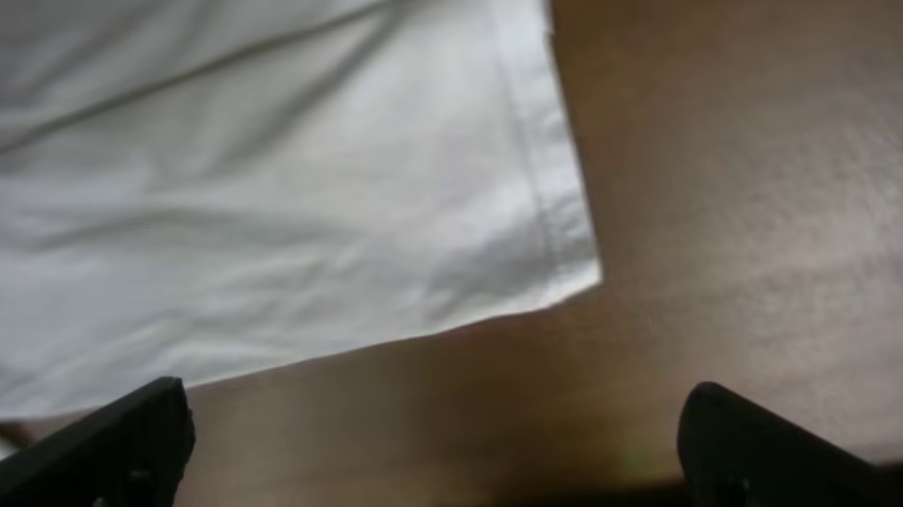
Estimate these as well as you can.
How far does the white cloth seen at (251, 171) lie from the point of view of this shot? 255 mm
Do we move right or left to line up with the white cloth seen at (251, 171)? Left
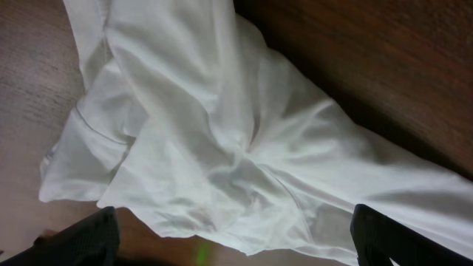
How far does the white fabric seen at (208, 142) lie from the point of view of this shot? 161 mm
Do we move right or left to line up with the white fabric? Left
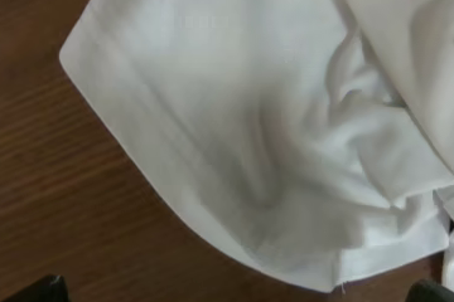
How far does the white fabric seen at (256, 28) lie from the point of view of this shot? 137 mm
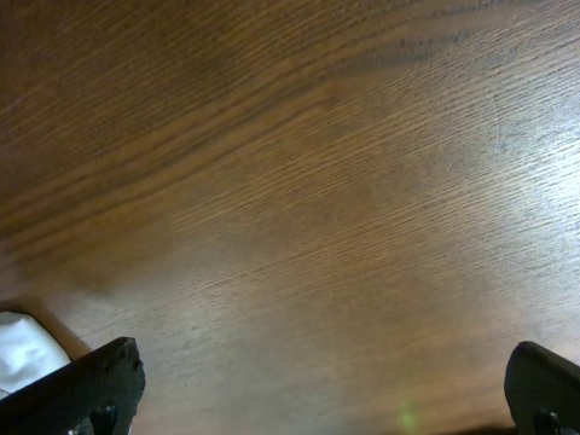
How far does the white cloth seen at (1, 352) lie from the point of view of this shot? 276 mm
